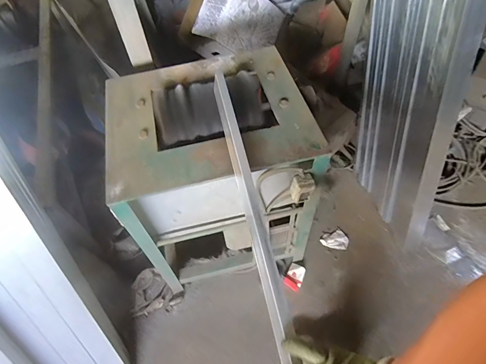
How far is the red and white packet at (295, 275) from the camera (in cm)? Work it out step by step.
Edges: (299, 264), (290, 289)
Actual size: about 11.0 cm
Size in the image = sqrt((299 - 290)^2 + (289 - 264)^2) = 27 px
Focal length: about 330 px
Distance from the camera = focal length * actual size / size in the image = 330 * 11.0 / 27 = 134.4 cm
